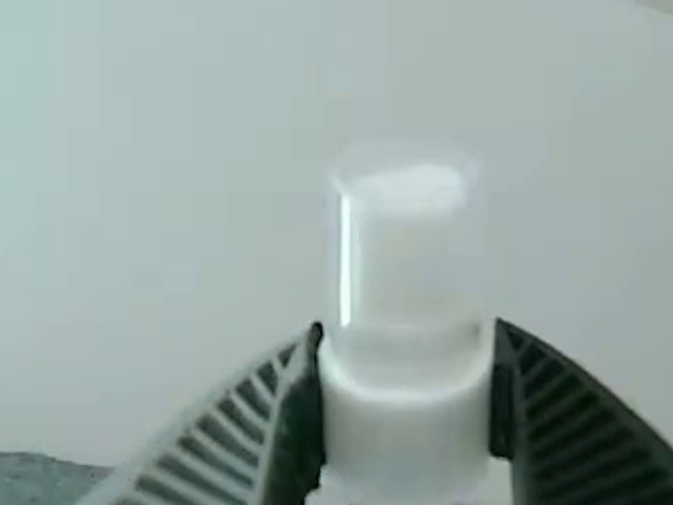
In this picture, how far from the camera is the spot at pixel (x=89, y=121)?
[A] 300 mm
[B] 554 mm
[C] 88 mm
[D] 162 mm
[B] 554 mm

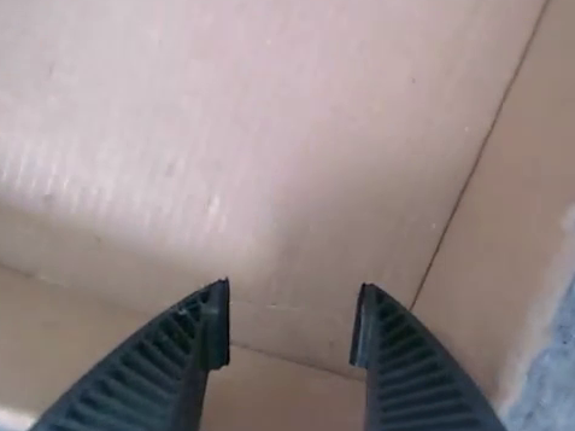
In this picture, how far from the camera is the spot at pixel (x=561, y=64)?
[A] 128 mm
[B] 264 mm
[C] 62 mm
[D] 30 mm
[A] 128 mm

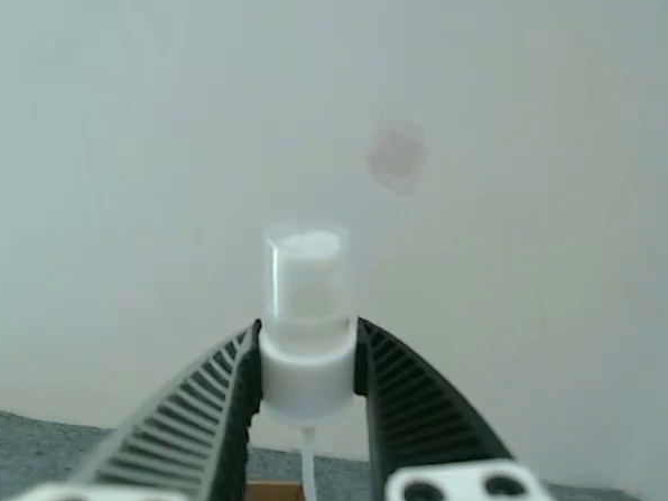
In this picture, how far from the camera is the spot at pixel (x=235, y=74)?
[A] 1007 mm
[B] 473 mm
[B] 473 mm

